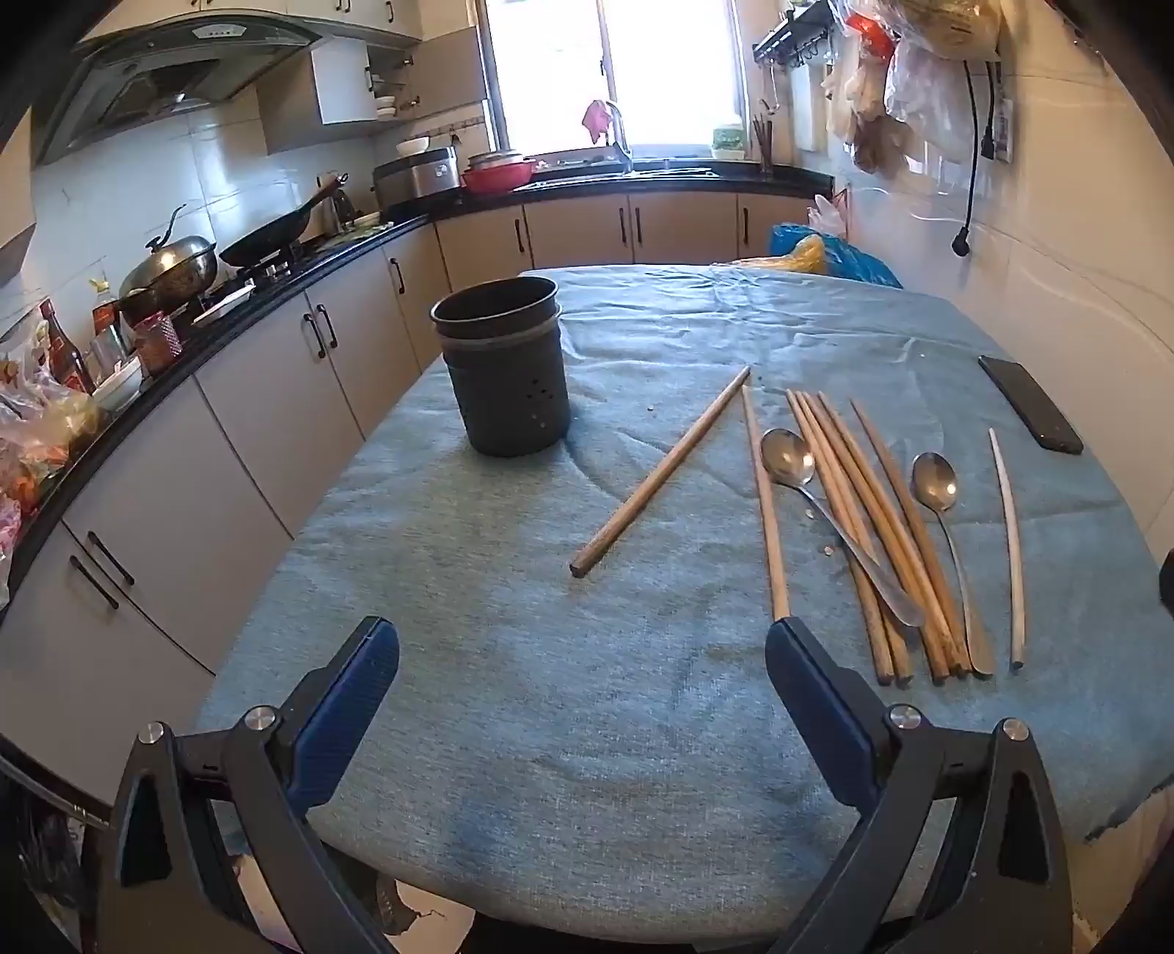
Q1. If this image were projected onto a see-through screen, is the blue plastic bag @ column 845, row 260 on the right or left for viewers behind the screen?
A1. Left.

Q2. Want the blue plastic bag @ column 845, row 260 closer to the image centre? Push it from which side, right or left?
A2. Right.

